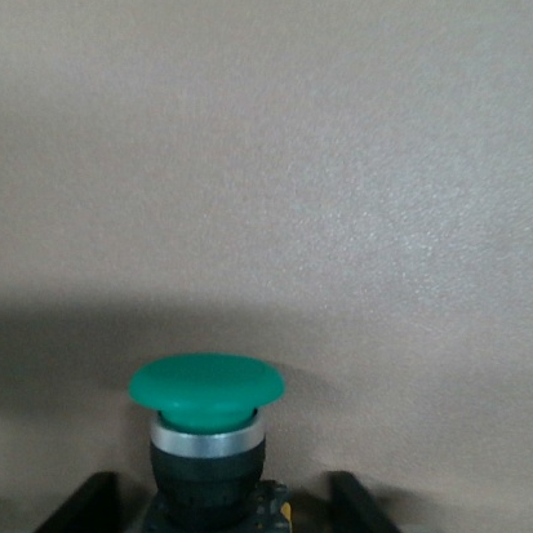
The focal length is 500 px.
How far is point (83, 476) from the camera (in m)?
0.140
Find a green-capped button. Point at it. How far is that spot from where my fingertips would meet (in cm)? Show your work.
Where the fingertips would meet: pixel (224, 485), depth ≈ 16.4 cm
Green-capped button: pixel (207, 392), depth ≈ 11.2 cm
Forward = object depth - fingertip depth = 11.2 - 16.4 = -5.2 cm
Right of the fingertips ≈ 0.0 cm
Down from the fingertips ≈ -4.0 cm
Straight-line distance = √(forward² + right² + down²) = √((-5.2)² + 0.0² + (-4.0)²) = 6.6 cm
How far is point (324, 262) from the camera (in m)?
0.136
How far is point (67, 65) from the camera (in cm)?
13.4
